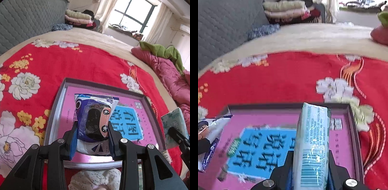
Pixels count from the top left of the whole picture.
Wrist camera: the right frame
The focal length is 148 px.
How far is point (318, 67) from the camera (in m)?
0.480
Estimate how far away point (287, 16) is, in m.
1.425
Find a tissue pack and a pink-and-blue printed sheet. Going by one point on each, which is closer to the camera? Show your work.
Tissue pack: pixel (312, 148), depth ≈ 9.5 cm
Pink-and-blue printed sheet: pixel (262, 148), depth ≈ 25.8 cm
Compare the depths: 9.5 < 25.8
Closer: tissue pack
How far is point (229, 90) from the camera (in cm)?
41.8
